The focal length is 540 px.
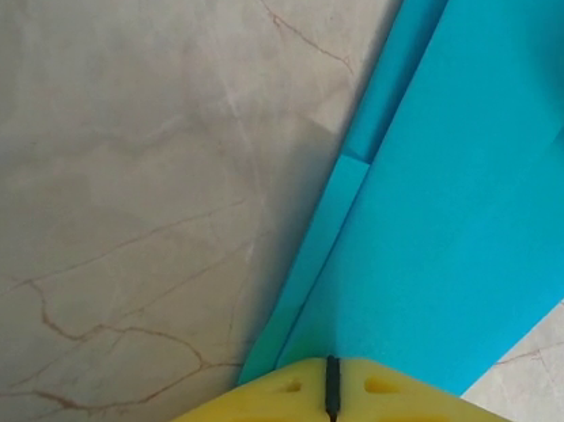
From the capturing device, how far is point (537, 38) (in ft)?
0.339

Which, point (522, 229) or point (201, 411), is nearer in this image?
point (201, 411)

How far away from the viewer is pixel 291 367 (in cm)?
8.7

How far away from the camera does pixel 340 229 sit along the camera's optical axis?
88mm

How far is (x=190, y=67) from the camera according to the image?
0.068 metres

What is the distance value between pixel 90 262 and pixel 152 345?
15 mm

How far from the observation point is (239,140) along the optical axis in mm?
74

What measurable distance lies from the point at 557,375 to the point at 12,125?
15.7 centimetres

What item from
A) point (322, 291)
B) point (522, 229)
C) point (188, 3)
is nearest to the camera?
point (188, 3)

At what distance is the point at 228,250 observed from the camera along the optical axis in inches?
3.06

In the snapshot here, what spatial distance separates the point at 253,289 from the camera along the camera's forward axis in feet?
0.269

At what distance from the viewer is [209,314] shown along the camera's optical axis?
0.079 metres

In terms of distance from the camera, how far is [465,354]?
0.393 ft

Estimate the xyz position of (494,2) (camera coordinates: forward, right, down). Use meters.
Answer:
(0.093, 0.039, -0.038)

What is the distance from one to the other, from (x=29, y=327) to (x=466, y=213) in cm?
7.9

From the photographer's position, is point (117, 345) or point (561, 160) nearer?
point (117, 345)

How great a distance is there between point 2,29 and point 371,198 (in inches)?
2.25

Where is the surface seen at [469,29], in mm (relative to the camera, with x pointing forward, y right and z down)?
(91, 34, -33)

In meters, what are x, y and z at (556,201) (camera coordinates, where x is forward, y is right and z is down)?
(0.127, 0.068, -0.002)

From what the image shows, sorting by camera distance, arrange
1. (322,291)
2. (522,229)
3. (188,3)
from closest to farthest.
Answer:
(188,3) < (322,291) < (522,229)

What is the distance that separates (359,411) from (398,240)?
1.35 inches

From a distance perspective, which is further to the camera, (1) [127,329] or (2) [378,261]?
(2) [378,261]

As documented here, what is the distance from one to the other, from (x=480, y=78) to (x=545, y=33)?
22 millimetres
